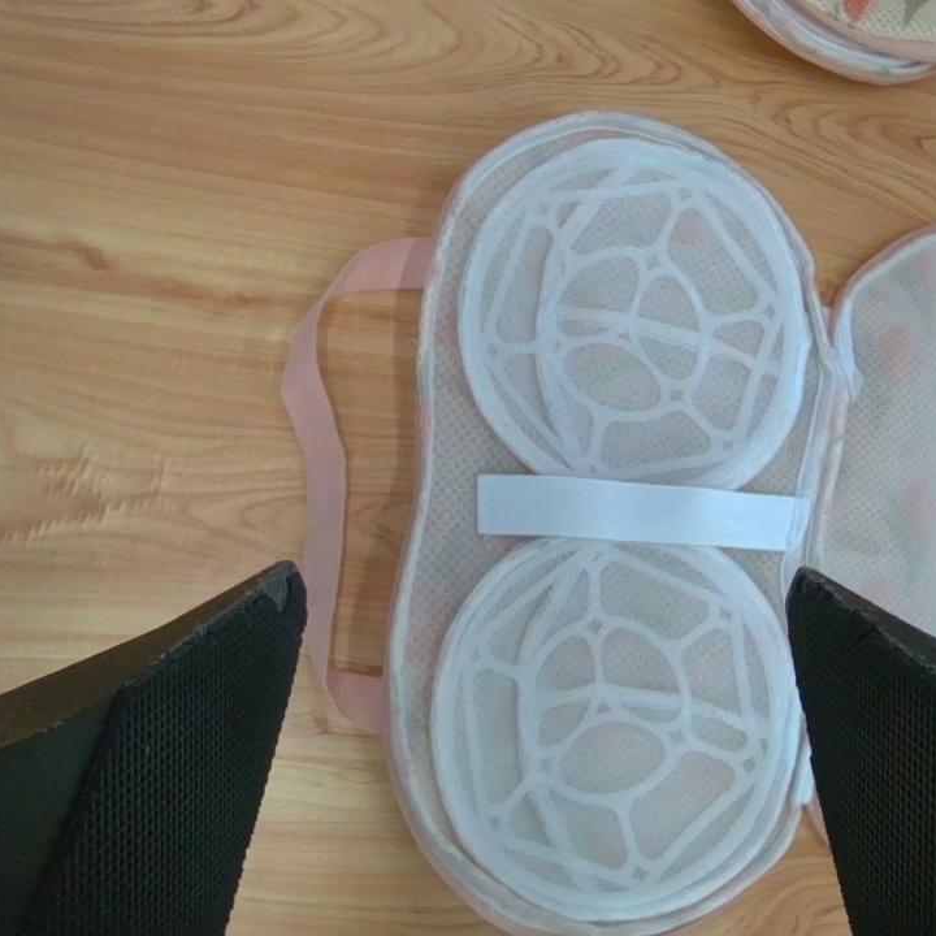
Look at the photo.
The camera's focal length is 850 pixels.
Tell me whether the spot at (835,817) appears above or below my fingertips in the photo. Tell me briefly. The spot at (835,817) appears below the fingertips in the photo.
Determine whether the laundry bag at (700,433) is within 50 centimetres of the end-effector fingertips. yes
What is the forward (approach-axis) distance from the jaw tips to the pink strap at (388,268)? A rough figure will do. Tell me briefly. Around 20 centimetres forward.
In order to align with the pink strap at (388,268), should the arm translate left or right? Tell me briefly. I'm going with left.
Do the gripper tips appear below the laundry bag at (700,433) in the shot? Yes.
